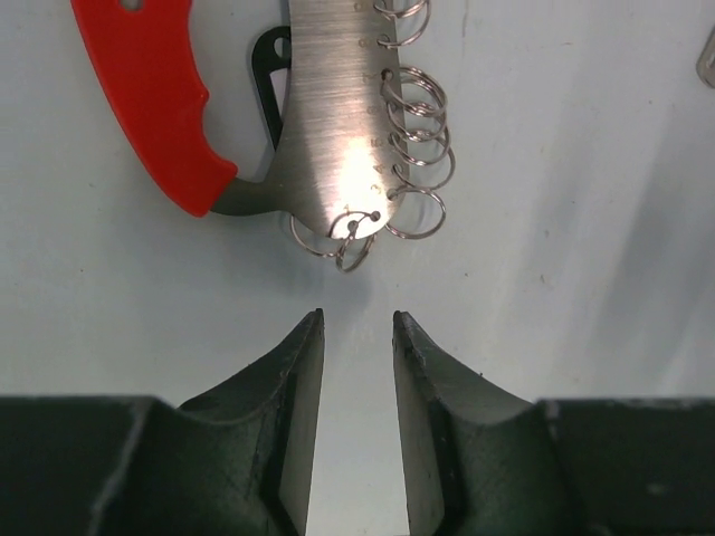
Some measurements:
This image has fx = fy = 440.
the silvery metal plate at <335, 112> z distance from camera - 15 cm.
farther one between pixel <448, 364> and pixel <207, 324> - Pixel <207, 324>.
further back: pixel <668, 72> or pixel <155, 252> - Pixel <668, 72>.
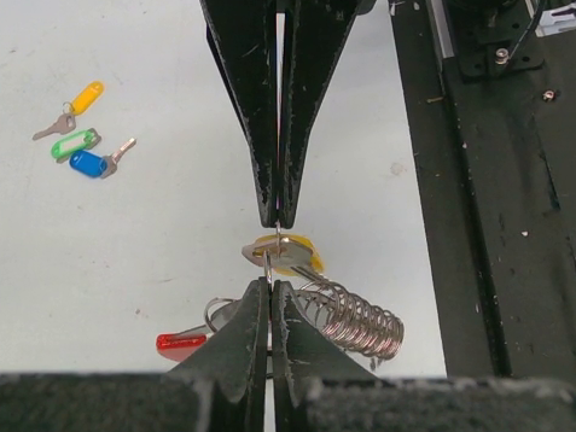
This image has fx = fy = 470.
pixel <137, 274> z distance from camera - 42 cm.
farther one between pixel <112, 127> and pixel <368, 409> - Pixel <112, 127>.
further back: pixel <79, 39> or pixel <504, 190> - Pixel <79, 39>.
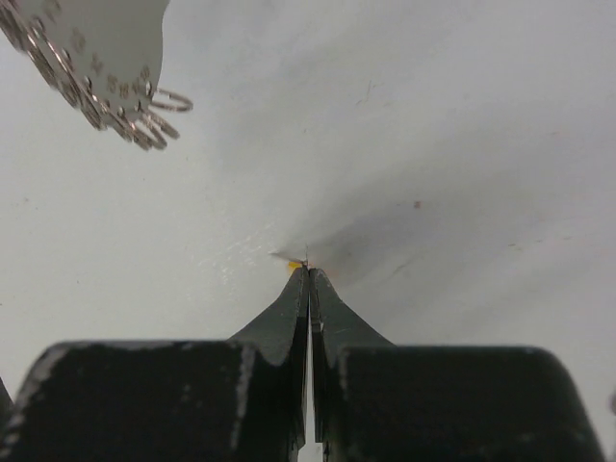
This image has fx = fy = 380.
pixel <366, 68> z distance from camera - 22 cm.
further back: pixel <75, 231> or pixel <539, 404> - Pixel <75, 231>.
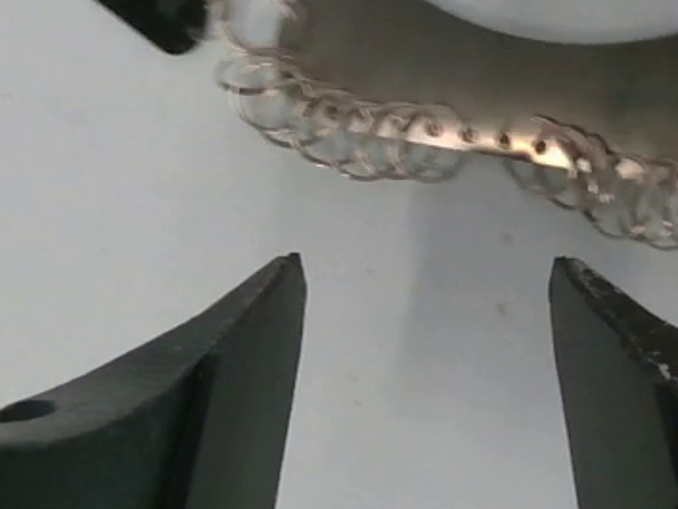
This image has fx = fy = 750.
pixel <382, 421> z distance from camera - 23 cm.
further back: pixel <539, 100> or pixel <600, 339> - Pixel <539, 100>.
